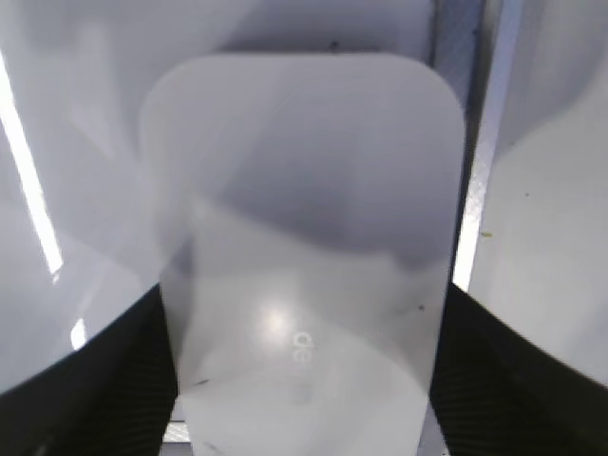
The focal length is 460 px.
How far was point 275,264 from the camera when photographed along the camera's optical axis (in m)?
0.098

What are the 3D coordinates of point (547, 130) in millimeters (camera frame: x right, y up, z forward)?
(65, 21, 126)

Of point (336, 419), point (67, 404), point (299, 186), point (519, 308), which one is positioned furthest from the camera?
point (519, 308)

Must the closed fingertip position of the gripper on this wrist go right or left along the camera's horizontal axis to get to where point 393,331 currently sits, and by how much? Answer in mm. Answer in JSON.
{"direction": "right", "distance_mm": 21}

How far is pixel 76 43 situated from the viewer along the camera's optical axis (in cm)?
11.0

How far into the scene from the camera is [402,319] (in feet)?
0.338

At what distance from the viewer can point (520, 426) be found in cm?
7.0

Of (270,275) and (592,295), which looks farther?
(592,295)

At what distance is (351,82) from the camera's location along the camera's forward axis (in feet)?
0.282

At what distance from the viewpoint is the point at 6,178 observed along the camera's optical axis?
0.420ft

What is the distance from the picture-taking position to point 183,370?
10.9 centimetres

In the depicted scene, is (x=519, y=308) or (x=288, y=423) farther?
(x=519, y=308)

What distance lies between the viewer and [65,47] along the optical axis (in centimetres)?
11.0

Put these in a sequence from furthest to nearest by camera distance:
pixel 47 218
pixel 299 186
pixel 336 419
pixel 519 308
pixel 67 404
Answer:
pixel 519 308
pixel 47 218
pixel 336 419
pixel 299 186
pixel 67 404

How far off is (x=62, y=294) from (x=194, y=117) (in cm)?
9.2

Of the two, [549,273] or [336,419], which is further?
[549,273]

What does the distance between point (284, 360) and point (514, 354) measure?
4.9cm

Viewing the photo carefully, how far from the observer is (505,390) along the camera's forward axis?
0.075 meters

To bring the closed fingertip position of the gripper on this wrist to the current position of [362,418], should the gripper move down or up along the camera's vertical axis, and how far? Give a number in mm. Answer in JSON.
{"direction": "down", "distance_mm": 25}

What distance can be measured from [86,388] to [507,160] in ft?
0.377

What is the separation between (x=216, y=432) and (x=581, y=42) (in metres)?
0.132

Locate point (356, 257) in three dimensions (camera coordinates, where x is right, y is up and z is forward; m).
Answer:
(0.011, -0.010, 0.098)

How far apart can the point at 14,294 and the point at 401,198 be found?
12.7 cm

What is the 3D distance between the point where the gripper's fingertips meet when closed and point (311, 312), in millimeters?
19

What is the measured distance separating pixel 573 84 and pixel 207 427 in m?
0.126

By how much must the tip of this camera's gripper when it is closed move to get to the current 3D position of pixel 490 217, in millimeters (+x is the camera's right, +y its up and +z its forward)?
(56, 24, 19)

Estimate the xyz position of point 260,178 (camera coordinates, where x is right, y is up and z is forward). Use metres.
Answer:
(-0.009, 0.007, 0.092)
